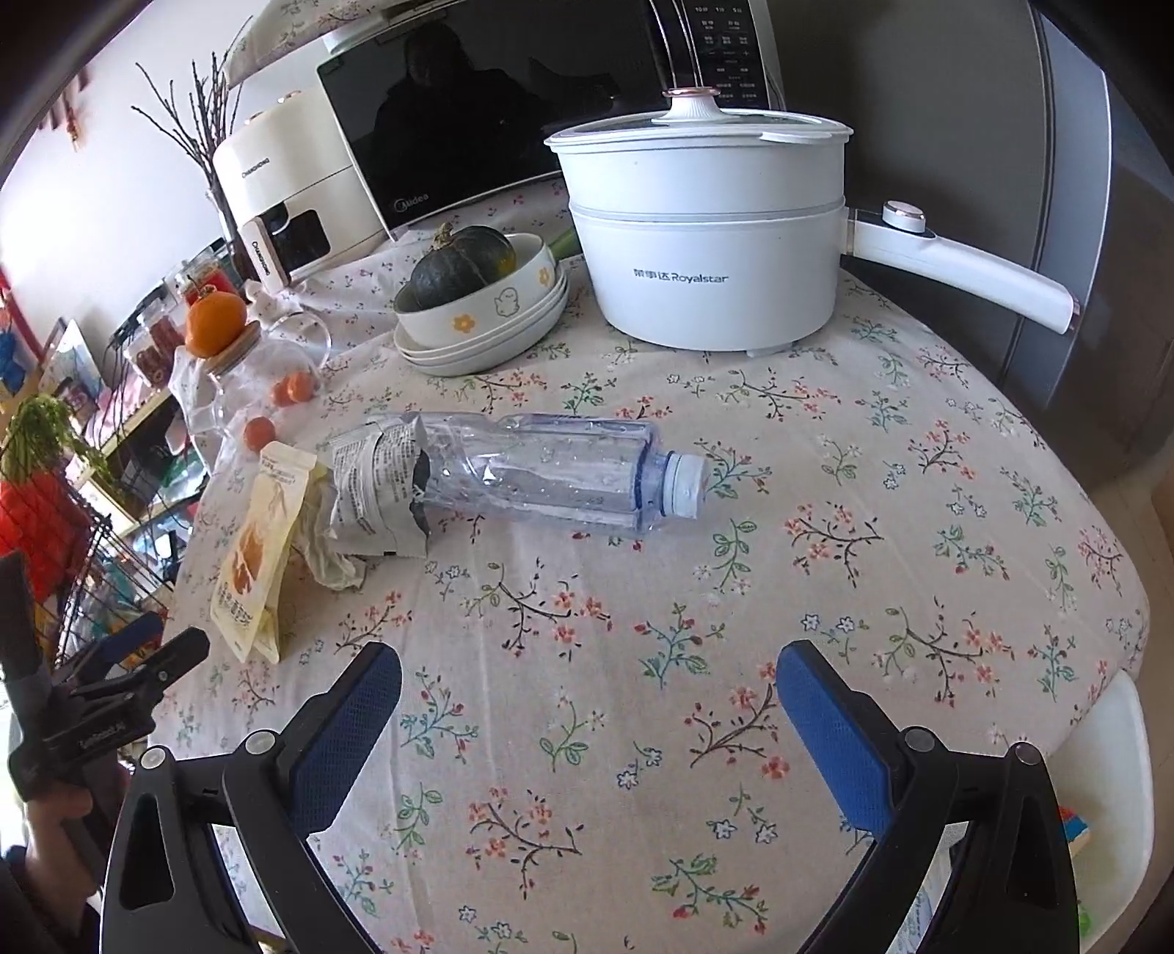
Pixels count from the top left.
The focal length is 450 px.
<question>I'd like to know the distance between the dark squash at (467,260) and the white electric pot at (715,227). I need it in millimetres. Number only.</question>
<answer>204</answer>
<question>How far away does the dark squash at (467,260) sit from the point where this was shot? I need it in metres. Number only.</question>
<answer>0.321</answer>
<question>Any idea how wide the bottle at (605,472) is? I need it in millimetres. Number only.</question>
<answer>54</answer>
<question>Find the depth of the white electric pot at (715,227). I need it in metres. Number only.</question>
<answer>0.229</answer>
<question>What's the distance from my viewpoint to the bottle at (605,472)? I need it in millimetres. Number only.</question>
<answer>213</answer>
